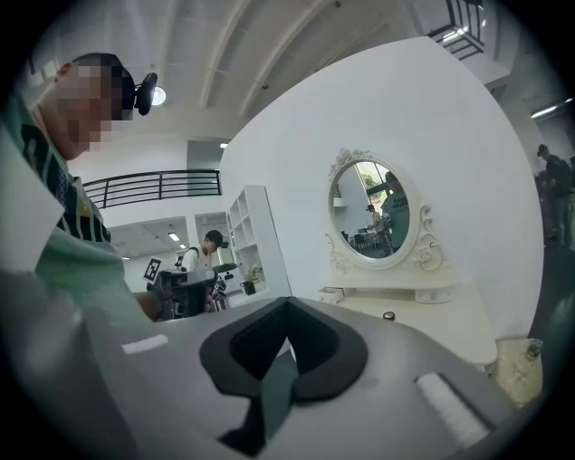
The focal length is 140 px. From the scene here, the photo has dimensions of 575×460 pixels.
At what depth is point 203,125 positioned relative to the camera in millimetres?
3460

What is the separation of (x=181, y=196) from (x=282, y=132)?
2968 mm

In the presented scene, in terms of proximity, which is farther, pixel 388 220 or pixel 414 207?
pixel 388 220

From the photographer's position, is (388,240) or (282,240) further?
(282,240)

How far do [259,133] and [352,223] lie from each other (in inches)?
60.77

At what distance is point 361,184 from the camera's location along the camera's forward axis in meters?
0.71

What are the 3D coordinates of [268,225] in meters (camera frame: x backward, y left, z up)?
(-1.444, 0.202, 0.043)

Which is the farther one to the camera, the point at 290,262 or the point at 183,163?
the point at 183,163

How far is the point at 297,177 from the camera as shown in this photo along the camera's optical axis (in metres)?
1.08

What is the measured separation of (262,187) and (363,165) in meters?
1.11

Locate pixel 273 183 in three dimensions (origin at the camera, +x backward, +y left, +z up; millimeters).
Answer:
(-1374, 151, 485)

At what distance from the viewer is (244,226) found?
5.007ft

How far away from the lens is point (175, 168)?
305.4 cm

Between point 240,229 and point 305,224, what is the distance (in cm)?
101.6

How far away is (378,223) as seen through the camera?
67.1 cm

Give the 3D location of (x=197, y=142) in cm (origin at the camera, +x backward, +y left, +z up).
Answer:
(-352.0, 291.0, 282.4)

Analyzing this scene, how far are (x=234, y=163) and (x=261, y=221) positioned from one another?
5.136 feet

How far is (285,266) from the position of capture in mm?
1442

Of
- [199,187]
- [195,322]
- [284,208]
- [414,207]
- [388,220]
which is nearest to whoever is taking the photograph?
[195,322]

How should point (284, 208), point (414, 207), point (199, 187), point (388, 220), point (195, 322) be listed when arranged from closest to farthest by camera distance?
point (195, 322), point (414, 207), point (388, 220), point (284, 208), point (199, 187)

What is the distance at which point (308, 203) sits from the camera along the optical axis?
3.406 ft

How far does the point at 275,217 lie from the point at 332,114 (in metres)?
1.05

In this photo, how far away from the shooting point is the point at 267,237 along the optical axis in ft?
4.61
